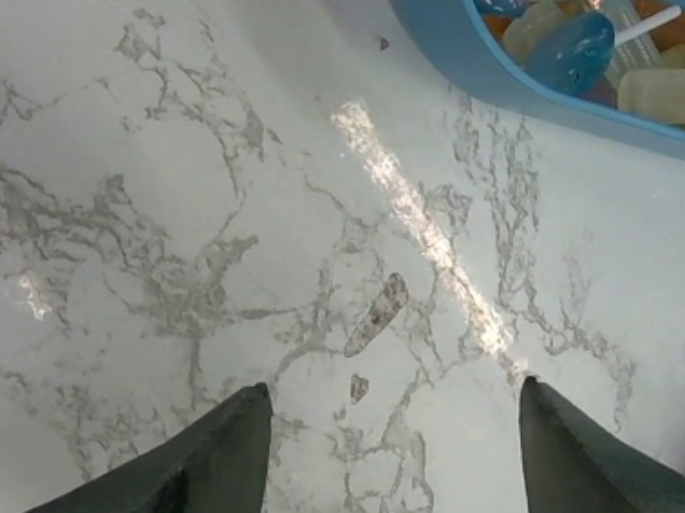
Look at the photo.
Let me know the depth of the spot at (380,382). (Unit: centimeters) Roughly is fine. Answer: 20 cm
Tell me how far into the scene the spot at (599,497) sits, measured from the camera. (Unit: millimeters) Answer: 85 mm
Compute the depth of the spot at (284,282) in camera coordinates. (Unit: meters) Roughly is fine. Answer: 0.19 m
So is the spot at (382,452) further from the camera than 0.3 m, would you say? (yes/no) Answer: no
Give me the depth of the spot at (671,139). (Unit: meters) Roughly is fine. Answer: 0.17 m
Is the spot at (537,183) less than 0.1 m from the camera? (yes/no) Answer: no
